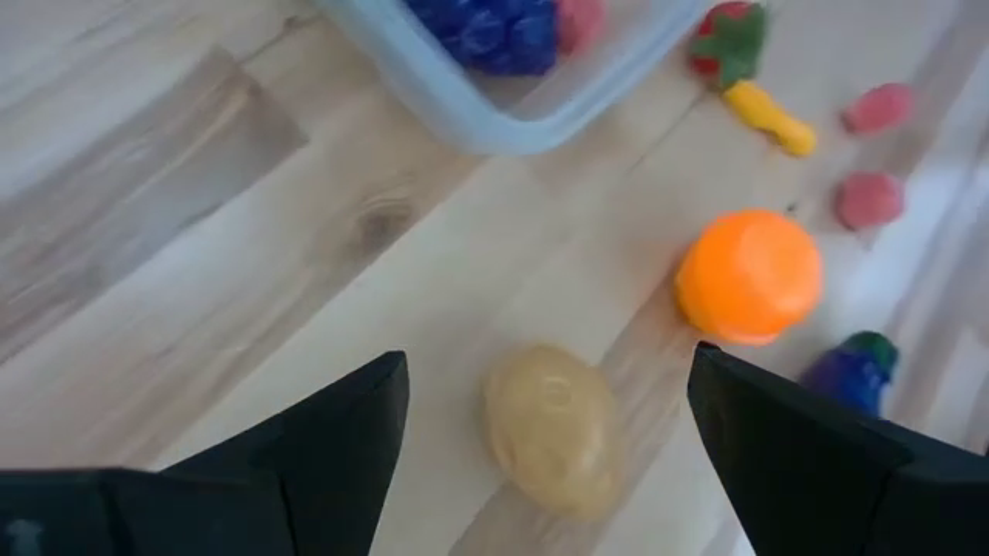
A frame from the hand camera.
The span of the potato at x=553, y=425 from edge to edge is 44mm.
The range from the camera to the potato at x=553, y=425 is 153mm.
